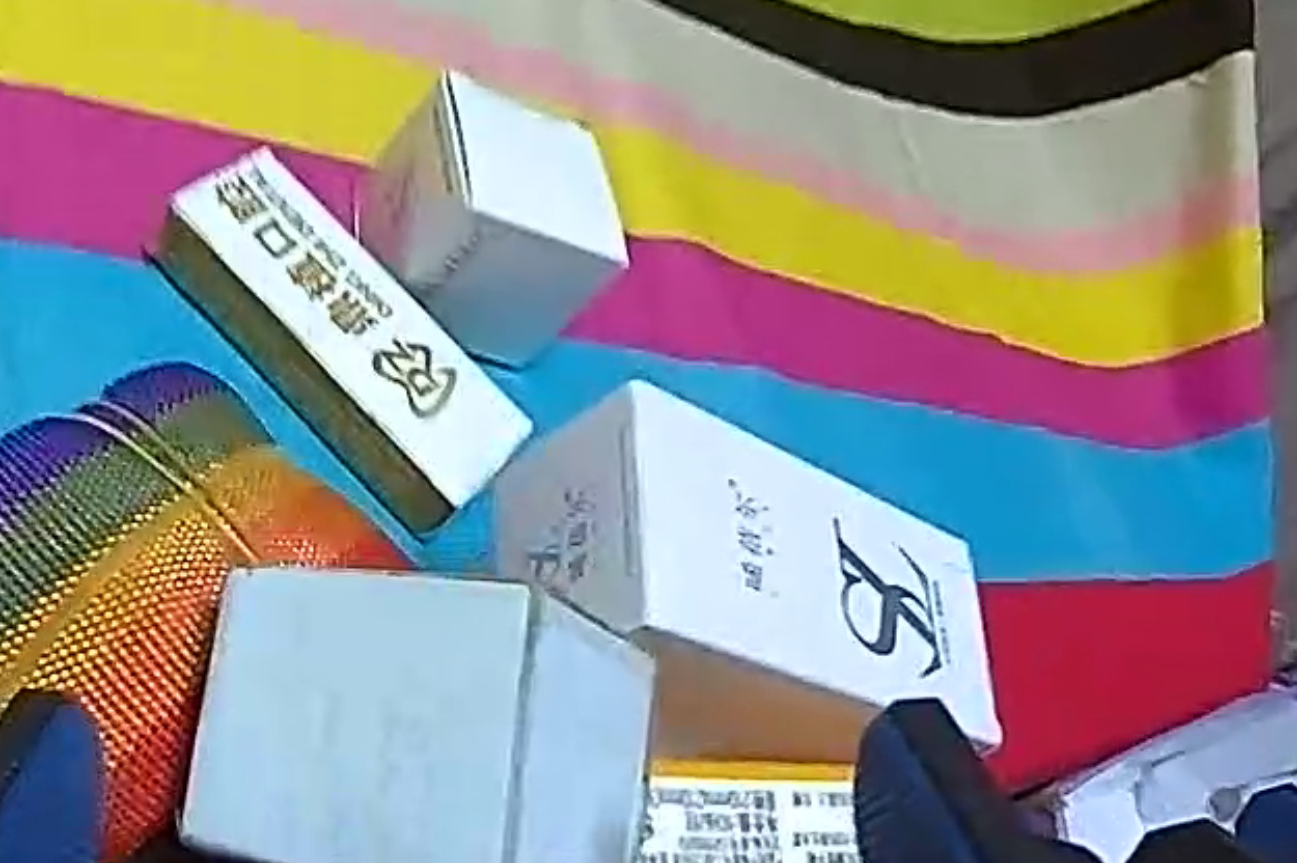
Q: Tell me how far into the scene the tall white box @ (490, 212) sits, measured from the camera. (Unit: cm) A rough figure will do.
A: 25 cm.
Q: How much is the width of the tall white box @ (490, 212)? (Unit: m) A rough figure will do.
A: 0.05 m.
